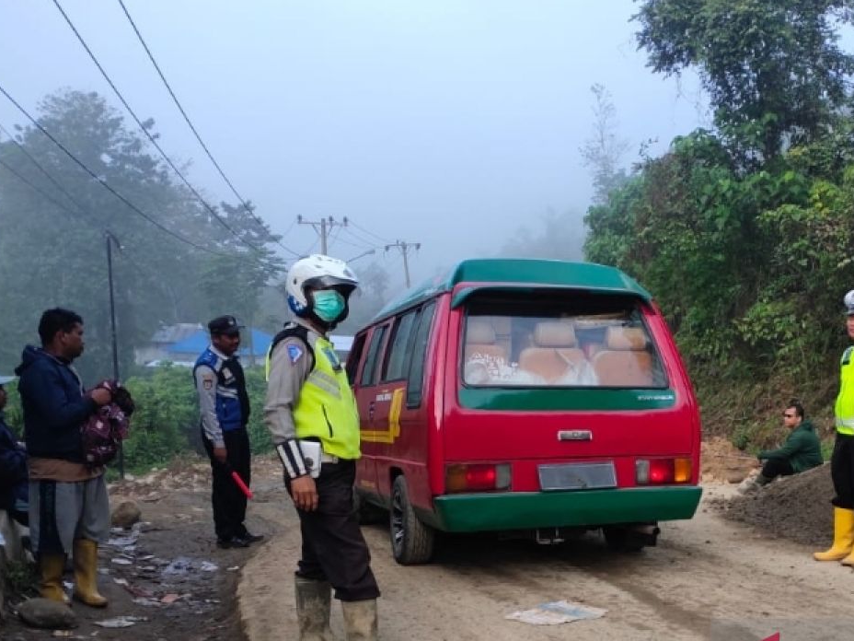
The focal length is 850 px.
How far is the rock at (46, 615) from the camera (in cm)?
470.3
